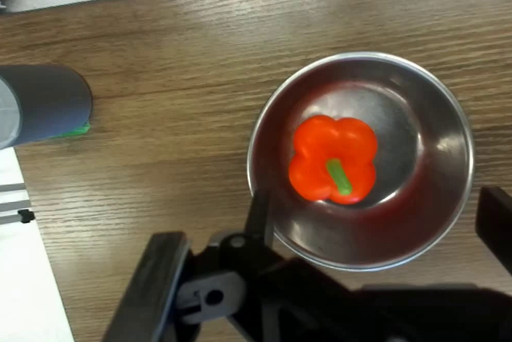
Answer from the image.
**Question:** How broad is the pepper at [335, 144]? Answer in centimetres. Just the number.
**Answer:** 4.7

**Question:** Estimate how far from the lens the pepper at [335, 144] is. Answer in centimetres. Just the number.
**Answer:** 22.1

